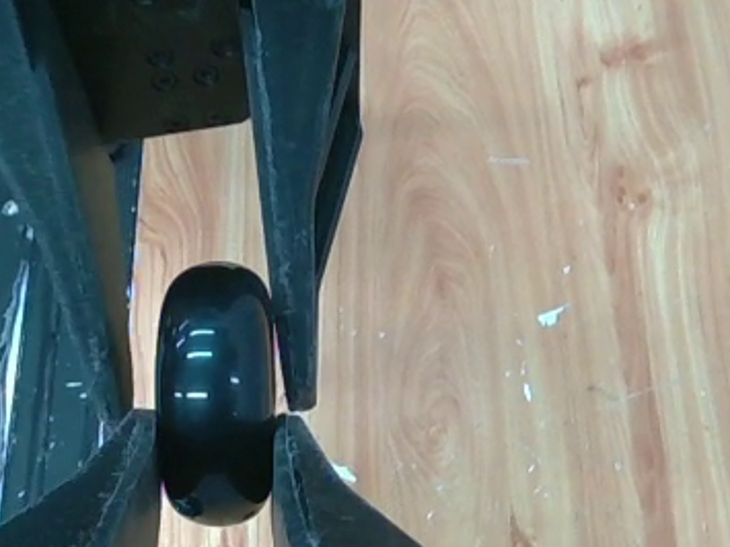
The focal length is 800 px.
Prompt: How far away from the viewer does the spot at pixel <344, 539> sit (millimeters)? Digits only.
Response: 87

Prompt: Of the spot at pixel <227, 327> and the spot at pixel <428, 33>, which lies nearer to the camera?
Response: spot at pixel <227, 327>

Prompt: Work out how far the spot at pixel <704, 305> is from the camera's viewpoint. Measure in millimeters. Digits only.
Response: 430

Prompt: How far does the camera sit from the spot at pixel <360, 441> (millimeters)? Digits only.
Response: 406

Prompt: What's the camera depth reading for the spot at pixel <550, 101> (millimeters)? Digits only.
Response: 479

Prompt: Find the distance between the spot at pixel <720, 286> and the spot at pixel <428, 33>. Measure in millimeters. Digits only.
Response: 218

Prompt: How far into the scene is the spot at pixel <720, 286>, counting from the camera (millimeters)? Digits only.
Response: 434

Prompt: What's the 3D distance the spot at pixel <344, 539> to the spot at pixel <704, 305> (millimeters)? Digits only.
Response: 385

